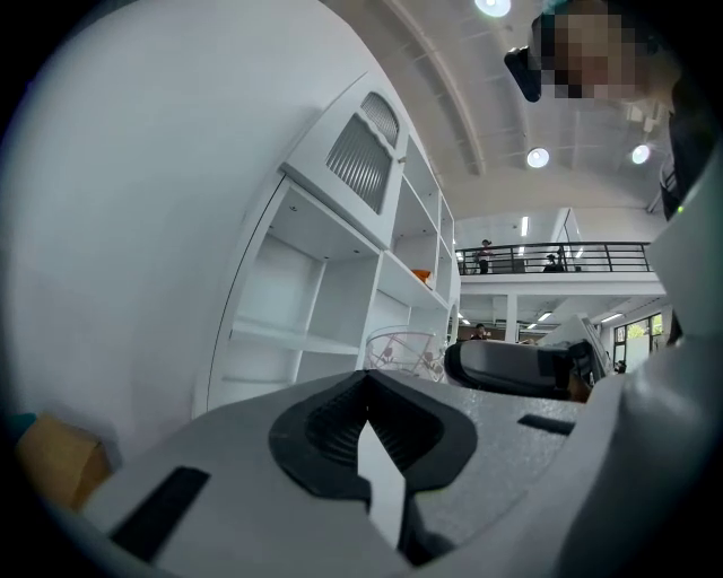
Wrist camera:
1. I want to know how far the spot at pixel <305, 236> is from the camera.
409 mm
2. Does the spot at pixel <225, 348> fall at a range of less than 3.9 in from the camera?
No
